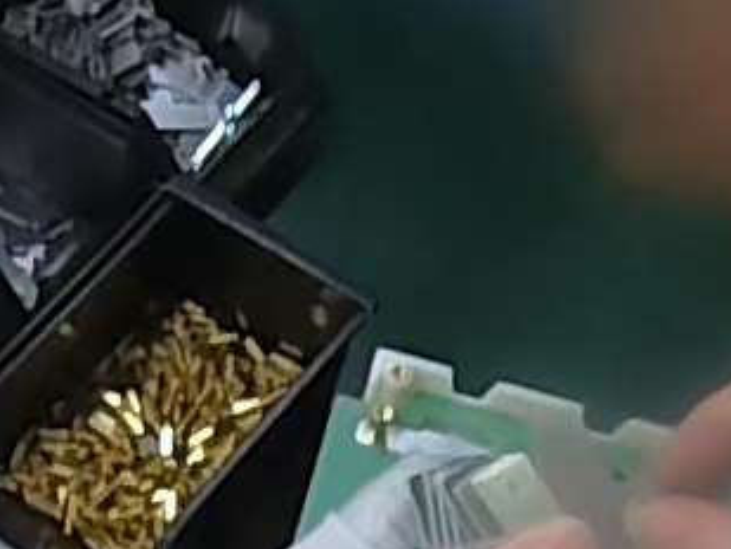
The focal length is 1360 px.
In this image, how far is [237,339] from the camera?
1.988 feet

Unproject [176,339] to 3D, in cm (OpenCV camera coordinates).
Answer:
(-8.4, 2.9, 60.1)

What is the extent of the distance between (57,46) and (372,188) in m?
0.19

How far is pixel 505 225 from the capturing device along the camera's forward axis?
2.515 feet

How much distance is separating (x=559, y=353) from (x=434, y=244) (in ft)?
0.30

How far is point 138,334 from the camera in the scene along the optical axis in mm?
597

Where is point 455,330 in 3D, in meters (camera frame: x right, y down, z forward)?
(0.050, 0.032, 0.775)

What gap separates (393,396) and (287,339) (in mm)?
181

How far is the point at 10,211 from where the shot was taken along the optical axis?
0.64 meters

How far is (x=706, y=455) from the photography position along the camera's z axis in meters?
0.33

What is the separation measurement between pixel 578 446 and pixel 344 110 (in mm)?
360

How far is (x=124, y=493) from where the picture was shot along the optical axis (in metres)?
0.55

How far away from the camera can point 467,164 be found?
2.504 ft

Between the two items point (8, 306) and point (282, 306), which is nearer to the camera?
point (8, 306)

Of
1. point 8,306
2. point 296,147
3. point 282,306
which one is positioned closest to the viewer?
point 8,306

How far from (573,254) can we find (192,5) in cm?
24.9

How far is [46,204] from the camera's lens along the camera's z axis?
65.2 cm

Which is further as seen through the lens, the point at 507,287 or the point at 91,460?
the point at 507,287

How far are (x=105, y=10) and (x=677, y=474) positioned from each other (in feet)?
1.49

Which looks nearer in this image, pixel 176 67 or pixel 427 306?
pixel 176 67

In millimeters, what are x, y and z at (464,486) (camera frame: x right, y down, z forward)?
(25, 53, 339)

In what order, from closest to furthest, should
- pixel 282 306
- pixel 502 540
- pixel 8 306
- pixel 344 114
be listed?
pixel 502 540, pixel 8 306, pixel 282 306, pixel 344 114

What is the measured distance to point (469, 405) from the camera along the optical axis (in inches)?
17.27
